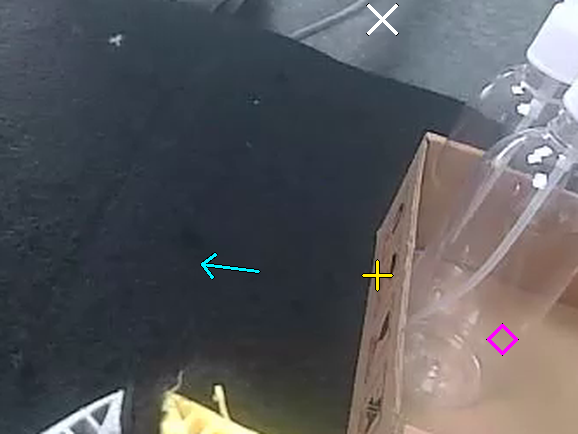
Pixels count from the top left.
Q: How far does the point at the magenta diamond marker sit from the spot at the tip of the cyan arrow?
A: roughly 11.8 cm
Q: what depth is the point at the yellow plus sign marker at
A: roughly 31.5 cm
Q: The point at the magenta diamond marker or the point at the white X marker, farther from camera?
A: the point at the white X marker
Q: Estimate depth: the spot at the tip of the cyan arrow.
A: roughly 30.2 cm
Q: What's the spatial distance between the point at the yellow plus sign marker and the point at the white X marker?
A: roughly 30.6 cm
